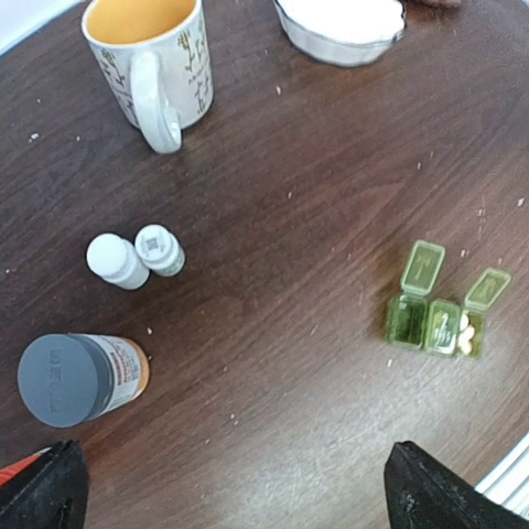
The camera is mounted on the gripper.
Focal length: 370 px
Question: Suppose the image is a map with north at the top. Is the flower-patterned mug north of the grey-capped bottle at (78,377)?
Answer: yes

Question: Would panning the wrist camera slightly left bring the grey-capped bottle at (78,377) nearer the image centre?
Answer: yes

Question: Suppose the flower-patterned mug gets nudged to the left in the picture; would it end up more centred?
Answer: no

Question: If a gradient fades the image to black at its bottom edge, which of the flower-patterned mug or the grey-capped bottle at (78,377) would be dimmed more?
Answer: the grey-capped bottle

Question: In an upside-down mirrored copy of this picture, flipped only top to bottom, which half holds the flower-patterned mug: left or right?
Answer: left

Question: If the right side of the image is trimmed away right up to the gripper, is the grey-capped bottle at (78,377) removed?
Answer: no

